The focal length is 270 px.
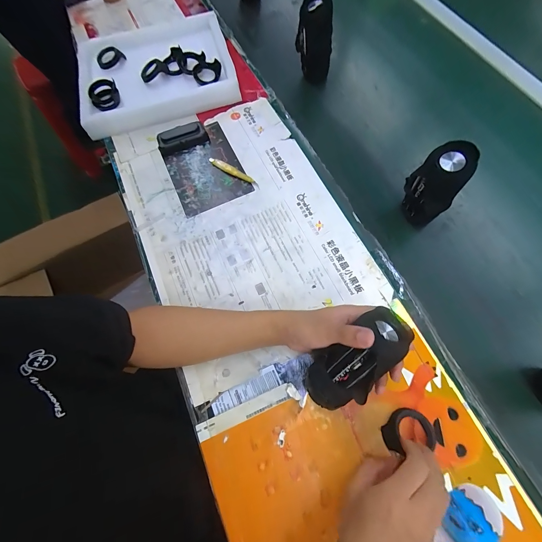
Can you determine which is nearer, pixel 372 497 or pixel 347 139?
pixel 372 497

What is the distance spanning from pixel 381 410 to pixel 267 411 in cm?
16.5

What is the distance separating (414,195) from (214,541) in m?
0.596

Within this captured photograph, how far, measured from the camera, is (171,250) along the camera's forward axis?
0.518 m

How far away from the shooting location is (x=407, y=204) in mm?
500

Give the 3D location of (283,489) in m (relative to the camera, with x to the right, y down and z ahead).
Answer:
(0.017, 0.298, 0.374)

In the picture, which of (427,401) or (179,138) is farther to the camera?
(179,138)

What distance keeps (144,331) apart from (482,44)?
105.2 centimetres

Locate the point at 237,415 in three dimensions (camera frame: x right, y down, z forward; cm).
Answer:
(-5.0, 21.5, 40.8)

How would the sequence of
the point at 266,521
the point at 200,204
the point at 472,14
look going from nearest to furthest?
the point at 266,521 → the point at 200,204 → the point at 472,14

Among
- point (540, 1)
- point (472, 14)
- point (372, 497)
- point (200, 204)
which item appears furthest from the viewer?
point (472, 14)

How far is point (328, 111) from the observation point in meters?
0.652

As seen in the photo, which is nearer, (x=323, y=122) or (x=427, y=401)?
(x=427, y=401)

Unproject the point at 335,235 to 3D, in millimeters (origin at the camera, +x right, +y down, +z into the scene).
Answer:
(118, -66, 506)

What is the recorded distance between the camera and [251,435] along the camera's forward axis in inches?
15.63

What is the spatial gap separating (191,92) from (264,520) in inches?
31.34

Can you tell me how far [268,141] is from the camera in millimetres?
593

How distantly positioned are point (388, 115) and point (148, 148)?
54.6cm

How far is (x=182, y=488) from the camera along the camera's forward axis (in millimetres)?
395

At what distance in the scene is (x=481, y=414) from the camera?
0.390 meters

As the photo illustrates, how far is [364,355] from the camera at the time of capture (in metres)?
0.314

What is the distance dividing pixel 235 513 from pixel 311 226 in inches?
17.89

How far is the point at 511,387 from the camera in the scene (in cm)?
43.0
